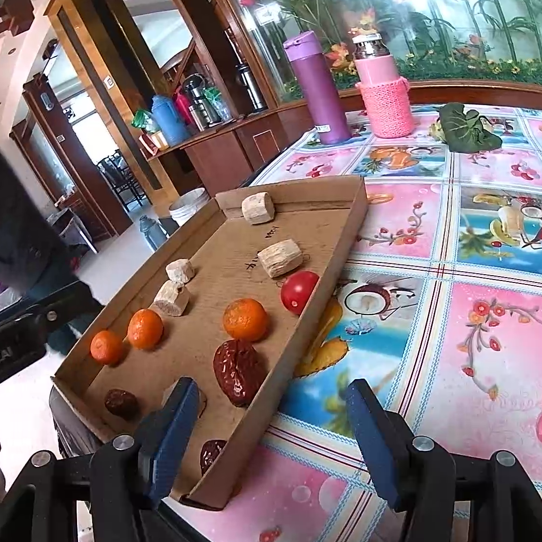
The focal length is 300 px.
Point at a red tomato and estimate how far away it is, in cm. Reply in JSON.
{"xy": [299, 291], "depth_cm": 20.2}
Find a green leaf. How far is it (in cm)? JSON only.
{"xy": [469, 127], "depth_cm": 30.0}
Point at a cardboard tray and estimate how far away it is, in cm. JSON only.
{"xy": [334, 256], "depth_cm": 20.6}
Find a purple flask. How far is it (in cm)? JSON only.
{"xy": [317, 88], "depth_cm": 41.7}
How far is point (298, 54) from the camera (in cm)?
37.5
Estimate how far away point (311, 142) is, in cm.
51.9
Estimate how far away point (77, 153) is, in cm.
274.4
